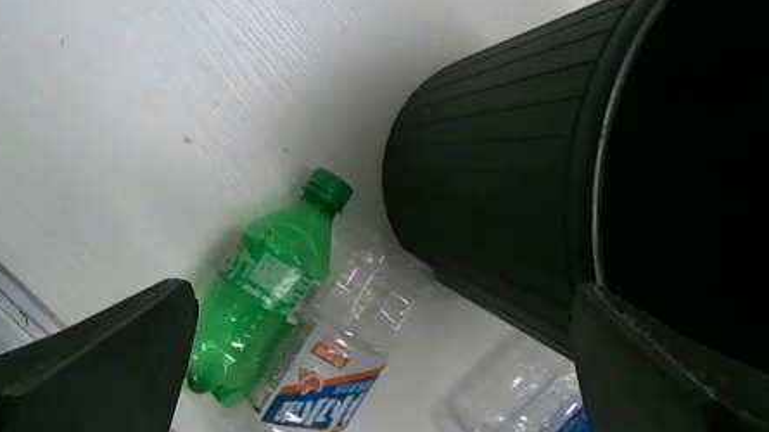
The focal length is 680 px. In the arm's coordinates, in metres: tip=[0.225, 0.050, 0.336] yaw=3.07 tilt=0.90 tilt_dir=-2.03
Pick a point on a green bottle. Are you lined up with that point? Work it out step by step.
Green bottle: at (280, 261)
Spot straight below the gripper: (185, 212)
Offset right in the image: about 0.049 m
Offset up in the image: about -0.029 m
Image right, in the arm's axes = (cos(yaw), sin(yaw)) = (cos(3.07), sin(3.07)) = (-0.997, 0.072)
Image up, in the arm's axes = (-sin(yaw), cos(yaw)) = (-0.072, -0.997)
Move = offset right * image right + offset up * image up = 0.049 * (-0.997, 0.072) + (-0.029) * (-0.072, -0.997) = (-0.047, 0.032) m
Target = tip + move = (0.225, 0.050) + (-0.047, 0.032) = (0.178, 0.082) m
Length of the move = sqrt((-0.047)^2 + 0.032^2) = 0.057 m
Lined up (within 0.02 m)? 0.057 >= 0.02, so no
